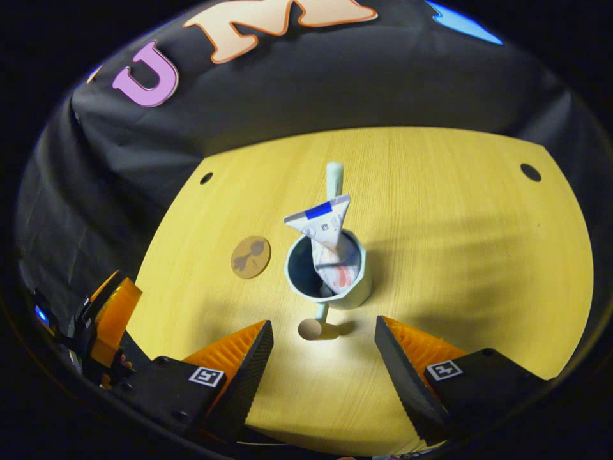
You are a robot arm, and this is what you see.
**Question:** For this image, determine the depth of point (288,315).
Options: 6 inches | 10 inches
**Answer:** 10 inches

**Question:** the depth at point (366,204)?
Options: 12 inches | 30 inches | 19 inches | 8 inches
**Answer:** 12 inches

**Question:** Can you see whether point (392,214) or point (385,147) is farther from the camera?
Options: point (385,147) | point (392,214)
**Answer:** point (385,147)

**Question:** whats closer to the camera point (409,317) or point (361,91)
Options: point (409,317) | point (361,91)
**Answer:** point (409,317)

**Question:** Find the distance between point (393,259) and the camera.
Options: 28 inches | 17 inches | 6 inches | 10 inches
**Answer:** 10 inches

